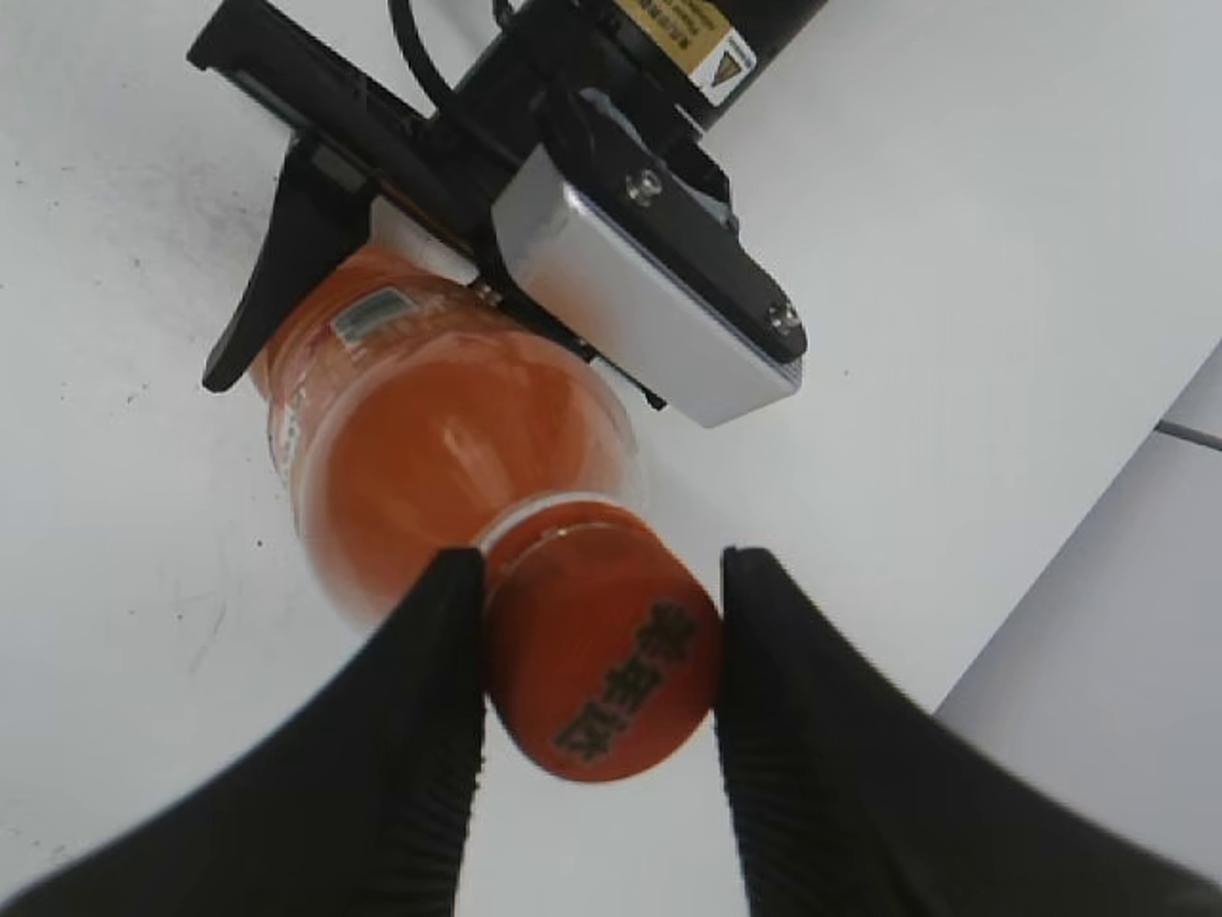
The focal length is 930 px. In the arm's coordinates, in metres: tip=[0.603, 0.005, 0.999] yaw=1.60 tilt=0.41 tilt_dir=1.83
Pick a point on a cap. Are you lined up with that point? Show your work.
Cap: pixel (606, 665)
Where the gripper would land: (606, 621)
Error right in the picture ≈ -0.007 m
Error up in the picture ≈ 0.002 m
Picture right, in the arm's axes = (cos(yaw), sin(yaw)) = (cos(1.60), sin(1.60)) = (-0.029, 1.000)
Picture up, in the arm's axes = (-sin(yaw), cos(yaw)) = (-1.000, -0.029)
Move = error right · picture right + error up · picture up = -0.007 · (-0.029, 1.000) + 0.002 · (-1.000, -0.029) = (-0.002, -0.007) m
Goal = tip + move = (0.603, 0.005) + (-0.002, -0.007) = (0.601, -0.002) m
Distance to move = √((-0.002)² + (-0.007)²) = 0.007 m
Lined up (within 0.02 m)? 0.007 < 0.02, so yes
